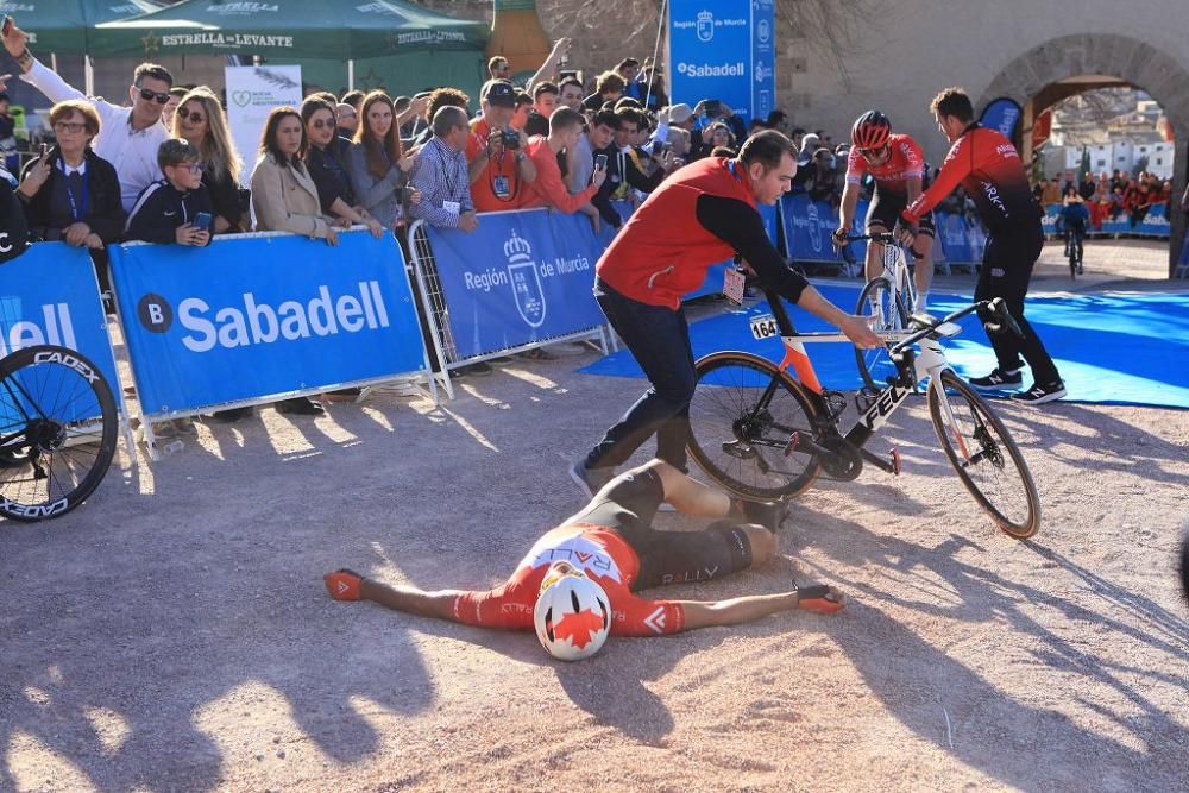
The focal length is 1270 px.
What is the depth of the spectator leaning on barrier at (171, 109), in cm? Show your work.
Opposite edges: (183, 86), (164, 125)
True span ≈ 37.5 cm
Apparent span = √((183 - 164)² + (125 - 86)²) = 43 px
Distance = focal length · true span / apparent span = 1270 · 37.5 / 43 = 1107.6 cm
